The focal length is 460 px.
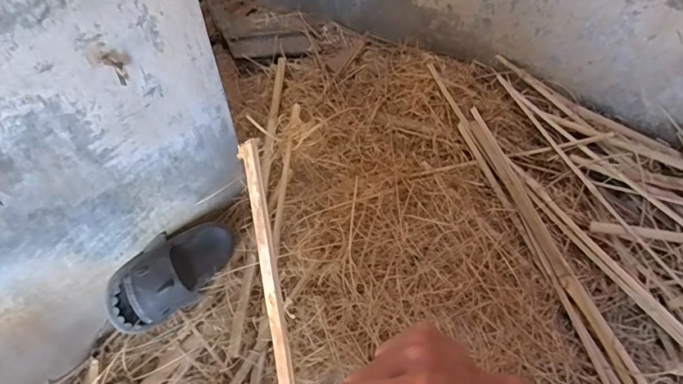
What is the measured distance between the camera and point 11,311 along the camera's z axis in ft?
2.382

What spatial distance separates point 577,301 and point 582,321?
1.51 inches

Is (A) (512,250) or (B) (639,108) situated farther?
(B) (639,108)

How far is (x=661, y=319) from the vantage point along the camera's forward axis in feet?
3.052

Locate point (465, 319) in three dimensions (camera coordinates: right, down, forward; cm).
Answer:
(24.7, 25.5, 93.1)

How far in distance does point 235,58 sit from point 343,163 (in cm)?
54.8

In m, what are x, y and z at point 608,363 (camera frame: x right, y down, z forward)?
(0.513, 0.329, 0.895)

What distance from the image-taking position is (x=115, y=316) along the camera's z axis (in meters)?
0.865

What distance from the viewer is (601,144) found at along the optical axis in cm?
113.9

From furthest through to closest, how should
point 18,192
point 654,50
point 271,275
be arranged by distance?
point 654,50 > point 18,192 > point 271,275

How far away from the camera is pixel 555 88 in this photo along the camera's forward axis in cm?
124.9

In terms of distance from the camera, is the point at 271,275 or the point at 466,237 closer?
the point at 271,275

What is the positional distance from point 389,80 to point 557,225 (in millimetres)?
587

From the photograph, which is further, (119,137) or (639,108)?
(639,108)

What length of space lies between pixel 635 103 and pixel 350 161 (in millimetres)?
736

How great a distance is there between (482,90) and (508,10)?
21.1 cm

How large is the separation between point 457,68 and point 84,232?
3.361ft

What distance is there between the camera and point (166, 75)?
2.543 ft

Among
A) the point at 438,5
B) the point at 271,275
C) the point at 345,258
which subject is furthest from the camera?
the point at 438,5

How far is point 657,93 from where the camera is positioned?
3.750 feet

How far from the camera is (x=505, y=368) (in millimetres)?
897

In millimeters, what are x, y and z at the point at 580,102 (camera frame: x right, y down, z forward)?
(635, -237, 1234)

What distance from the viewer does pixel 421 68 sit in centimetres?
129.8
